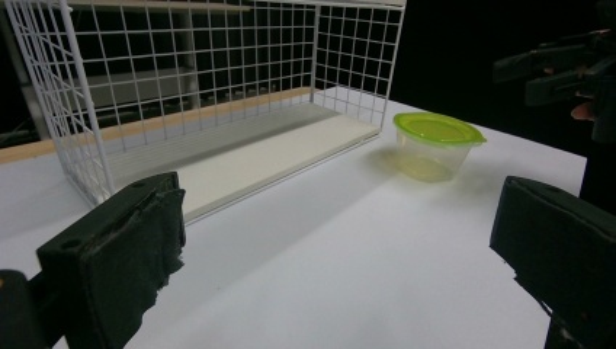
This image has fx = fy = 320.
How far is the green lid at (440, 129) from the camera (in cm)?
36.7
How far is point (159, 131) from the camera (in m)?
0.424
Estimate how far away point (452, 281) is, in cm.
25.2
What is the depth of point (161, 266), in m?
0.079
